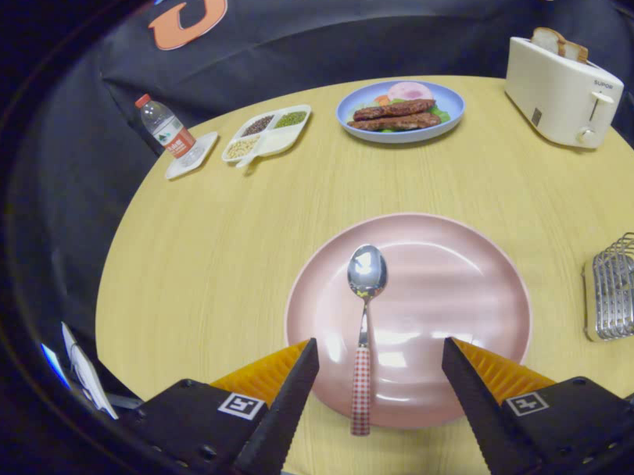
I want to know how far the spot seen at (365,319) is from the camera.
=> 196 millimetres.
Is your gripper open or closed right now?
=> Your gripper is open, with a wide gap between its two fingers.
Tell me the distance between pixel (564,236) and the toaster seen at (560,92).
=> 224 millimetres.
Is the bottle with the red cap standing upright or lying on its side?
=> Standing upright
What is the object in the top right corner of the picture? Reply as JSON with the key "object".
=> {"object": "toaster"}
